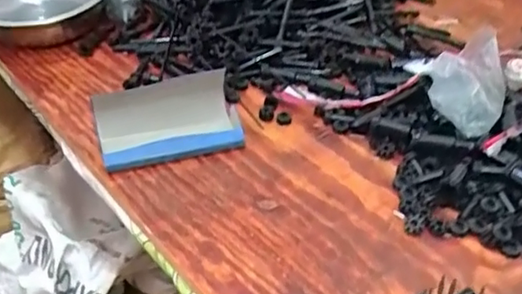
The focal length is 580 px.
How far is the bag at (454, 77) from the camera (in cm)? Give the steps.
Opposite edges: (408, 71), (495, 31)
True span ≈ 10.9 cm
Span in the image = √((495 - 408)² + (71 - 31)²) = 96 px
Distance = focal length × true span / span in the image = 580 × 10.9 / 96 = 65.9 cm
